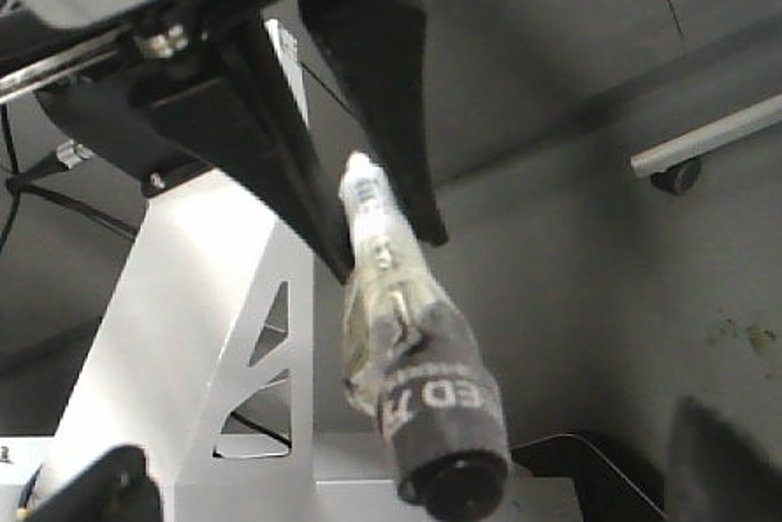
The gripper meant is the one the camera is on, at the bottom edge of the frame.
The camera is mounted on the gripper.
> would 30 centimeters of forward travel leave the gripper short of the white metal stand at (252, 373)
a) Yes b) No
a
> Sideways, where's the cap compared to the fingertips? Give it in centimeters.
right: 0.5 centimeters
> For the white metal stand, what's the left/right correction for the gripper?
a) left: 9.6 centimeters b) right: 9.6 centimeters
a
> Ignoring left-right and up-down, how far ahead of the fingers along the gripper's axis is the cap? Give it in centimeters.
0.9 centimeters
